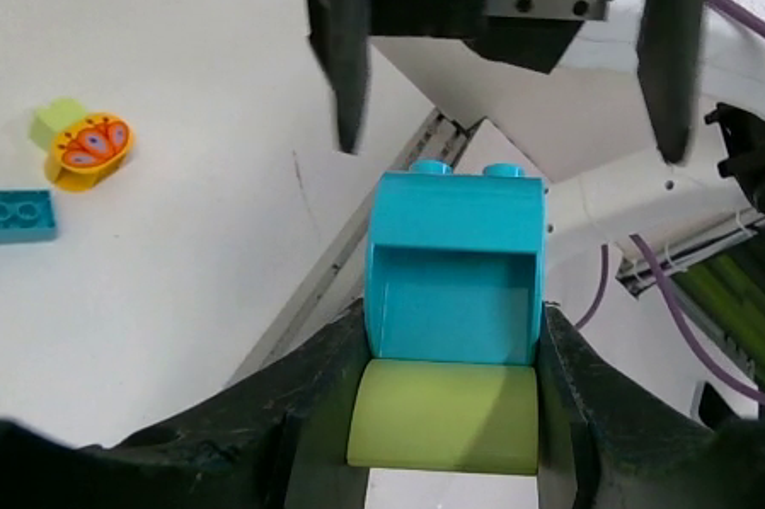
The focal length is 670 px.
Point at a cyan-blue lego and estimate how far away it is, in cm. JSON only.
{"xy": [455, 244], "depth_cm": 12.1}
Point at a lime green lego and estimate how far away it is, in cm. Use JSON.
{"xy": [464, 417], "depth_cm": 11.7}
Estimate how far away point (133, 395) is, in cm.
47.5
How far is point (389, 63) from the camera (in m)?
0.81
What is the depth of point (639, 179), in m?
0.50
